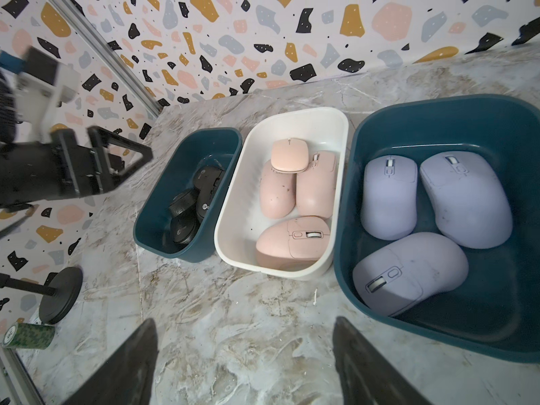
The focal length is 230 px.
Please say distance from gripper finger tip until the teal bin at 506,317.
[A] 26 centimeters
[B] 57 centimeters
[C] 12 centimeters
A
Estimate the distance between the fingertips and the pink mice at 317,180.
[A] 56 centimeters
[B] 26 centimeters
B
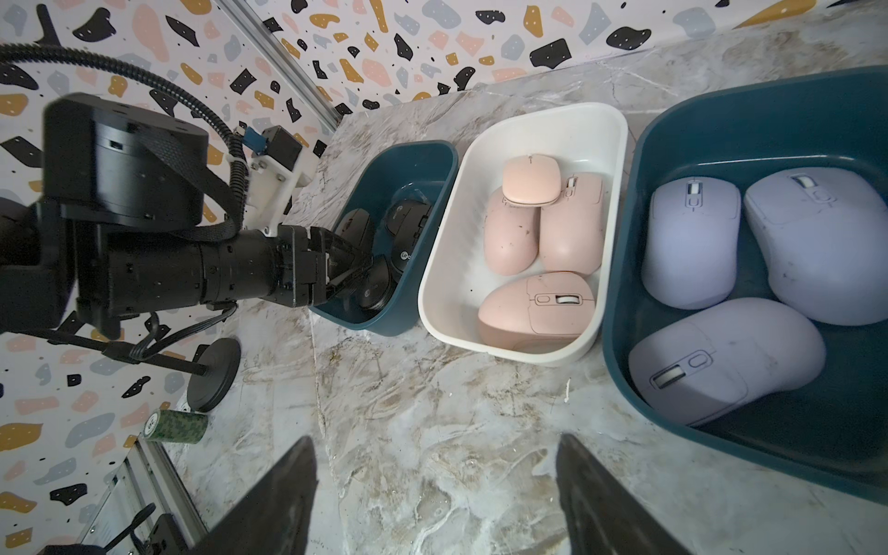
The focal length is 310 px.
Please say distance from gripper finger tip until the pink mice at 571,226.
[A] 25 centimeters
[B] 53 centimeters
A
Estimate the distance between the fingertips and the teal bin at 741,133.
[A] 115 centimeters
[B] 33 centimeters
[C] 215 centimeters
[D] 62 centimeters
B
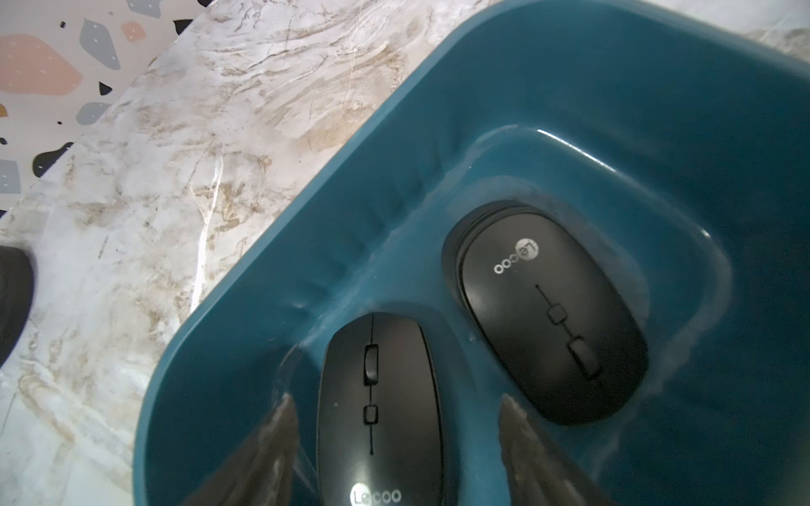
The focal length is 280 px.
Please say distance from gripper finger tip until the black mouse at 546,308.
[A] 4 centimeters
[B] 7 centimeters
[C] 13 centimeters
B
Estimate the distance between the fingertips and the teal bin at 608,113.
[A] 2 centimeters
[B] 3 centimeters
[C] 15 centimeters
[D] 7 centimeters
C
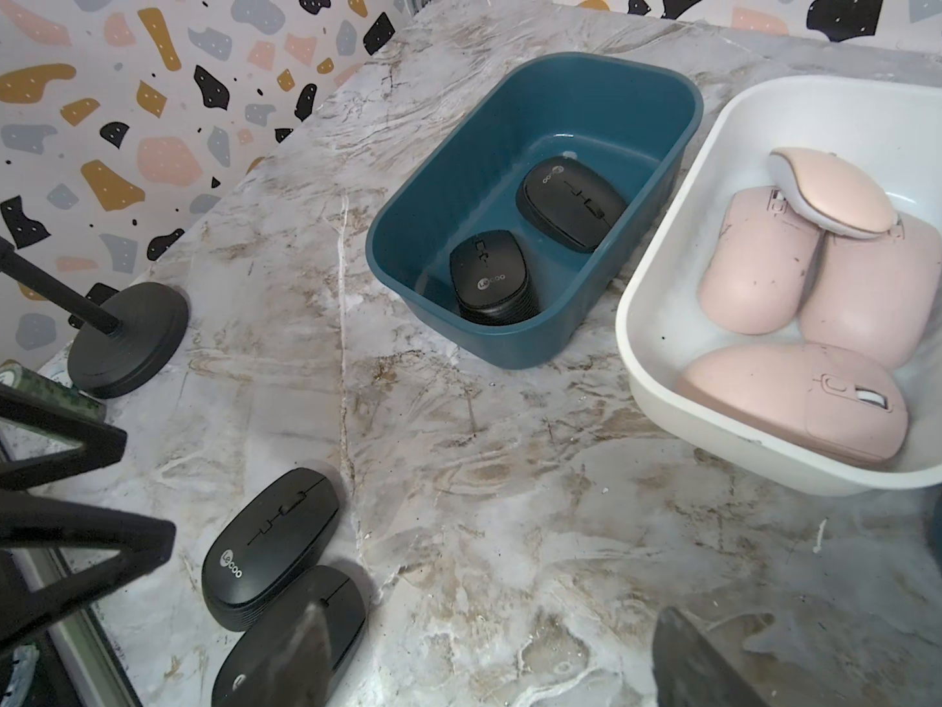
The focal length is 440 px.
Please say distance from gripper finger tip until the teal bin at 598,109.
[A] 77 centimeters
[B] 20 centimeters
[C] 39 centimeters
C
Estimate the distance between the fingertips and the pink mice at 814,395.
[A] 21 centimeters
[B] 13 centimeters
A
